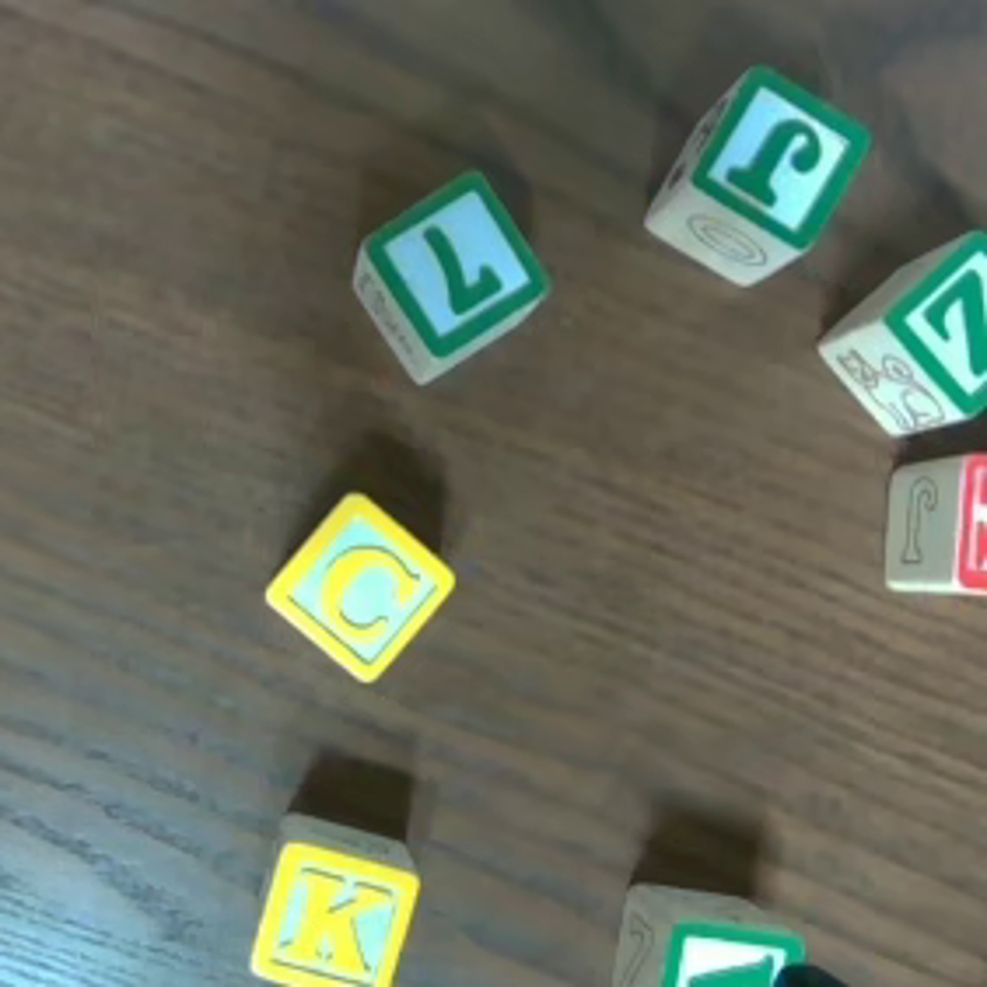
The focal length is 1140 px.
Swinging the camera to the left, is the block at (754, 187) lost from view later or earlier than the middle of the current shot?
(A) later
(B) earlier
(B) earlier
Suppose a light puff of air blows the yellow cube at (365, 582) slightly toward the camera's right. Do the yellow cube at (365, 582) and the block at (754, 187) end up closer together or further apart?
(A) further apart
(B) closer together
(B) closer together
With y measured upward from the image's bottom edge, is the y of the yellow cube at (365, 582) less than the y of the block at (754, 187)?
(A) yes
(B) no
(A) yes
